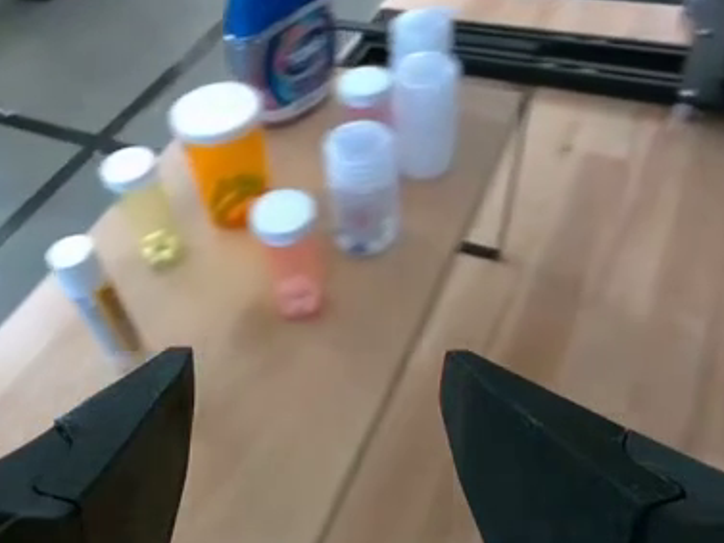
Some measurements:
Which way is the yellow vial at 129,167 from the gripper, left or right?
That's left.

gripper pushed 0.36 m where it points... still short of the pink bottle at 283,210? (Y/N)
N

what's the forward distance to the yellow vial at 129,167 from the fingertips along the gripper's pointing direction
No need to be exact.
About 20 cm, forward only.

